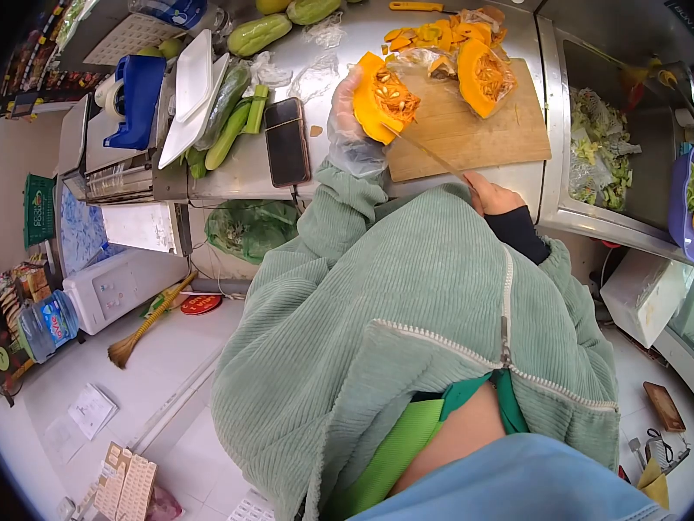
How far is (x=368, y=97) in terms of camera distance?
10.86 inches

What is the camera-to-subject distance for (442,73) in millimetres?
340

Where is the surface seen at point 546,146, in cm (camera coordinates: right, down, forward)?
(34.7, -20.3, 33.8)

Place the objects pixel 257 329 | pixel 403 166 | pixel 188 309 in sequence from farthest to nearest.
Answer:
pixel 188 309 > pixel 403 166 > pixel 257 329

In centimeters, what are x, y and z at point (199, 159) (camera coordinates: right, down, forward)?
(-30.5, -20.6, 45.9)

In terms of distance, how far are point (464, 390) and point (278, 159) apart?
66.4cm

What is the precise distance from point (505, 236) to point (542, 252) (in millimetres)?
66

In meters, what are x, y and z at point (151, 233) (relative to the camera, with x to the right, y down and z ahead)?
(-0.503, -0.069, 0.544)

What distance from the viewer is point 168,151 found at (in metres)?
0.408

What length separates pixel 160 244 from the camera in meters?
0.551

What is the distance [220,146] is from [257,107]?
0.351 ft

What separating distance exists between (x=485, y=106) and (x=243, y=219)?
4.058 ft

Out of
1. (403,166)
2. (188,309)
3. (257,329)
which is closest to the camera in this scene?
(257,329)

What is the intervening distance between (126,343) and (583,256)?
9.171 ft

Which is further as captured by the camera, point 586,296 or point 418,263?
point 586,296

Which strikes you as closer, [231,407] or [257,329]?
[231,407]

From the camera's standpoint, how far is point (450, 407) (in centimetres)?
13.8

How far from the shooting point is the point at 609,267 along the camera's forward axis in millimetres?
852

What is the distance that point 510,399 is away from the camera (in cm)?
14.7

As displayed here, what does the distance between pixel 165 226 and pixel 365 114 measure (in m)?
0.529

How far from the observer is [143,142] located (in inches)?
16.39

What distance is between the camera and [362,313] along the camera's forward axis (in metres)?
0.206

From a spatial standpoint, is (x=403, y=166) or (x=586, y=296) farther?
(x=403, y=166)
